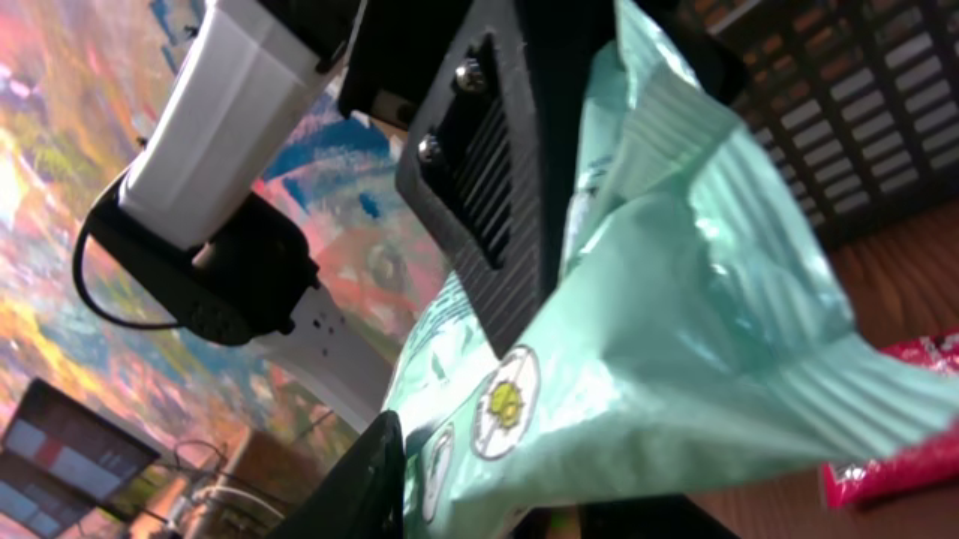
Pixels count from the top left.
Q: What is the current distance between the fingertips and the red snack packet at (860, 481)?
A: 35.6 centimeters
